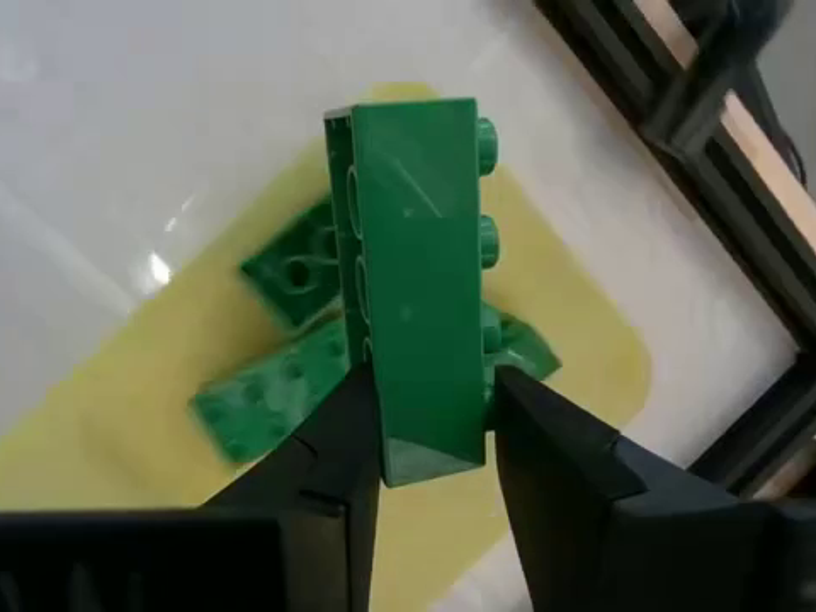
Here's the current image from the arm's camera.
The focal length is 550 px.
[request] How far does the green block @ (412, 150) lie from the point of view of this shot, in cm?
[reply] Approx. 8.5 centimeters.
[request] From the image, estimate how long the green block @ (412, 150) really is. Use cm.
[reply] Approx. 6.1 centimeters.
